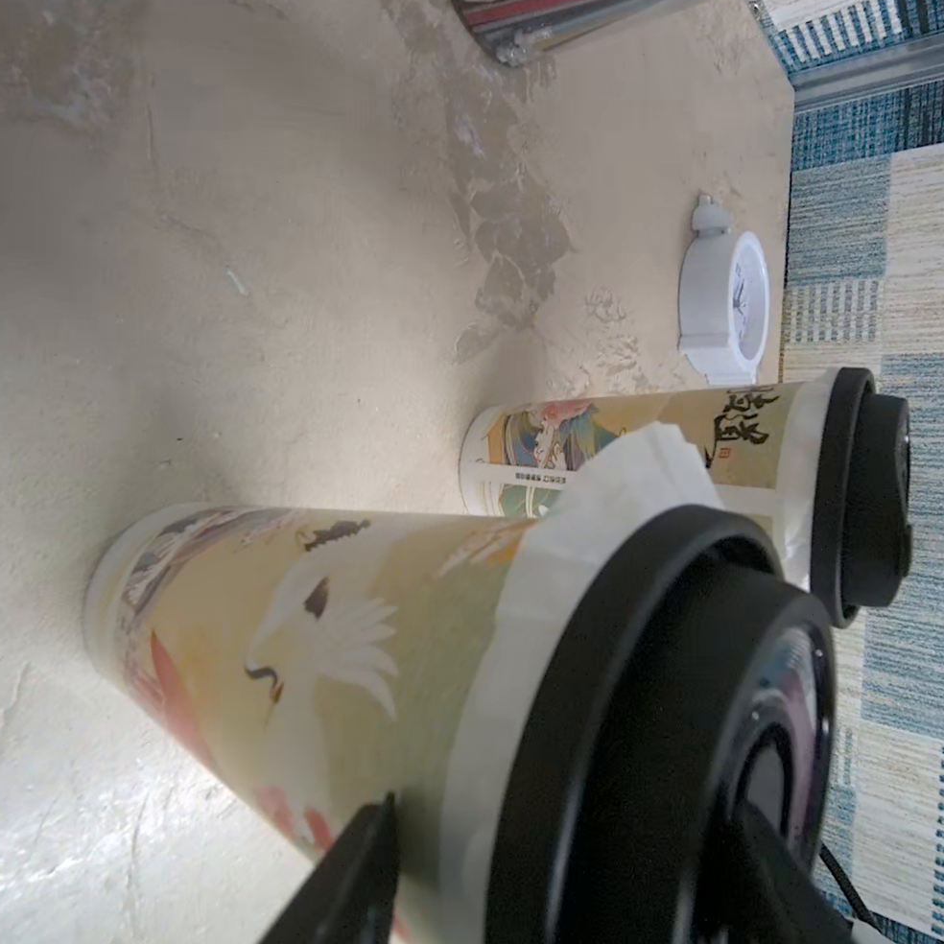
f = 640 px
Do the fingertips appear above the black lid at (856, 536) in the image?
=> no
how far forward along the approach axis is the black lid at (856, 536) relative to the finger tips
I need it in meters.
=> 0.131
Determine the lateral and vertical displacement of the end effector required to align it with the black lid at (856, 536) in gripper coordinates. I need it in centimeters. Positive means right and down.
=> (+10.4, +3.3)
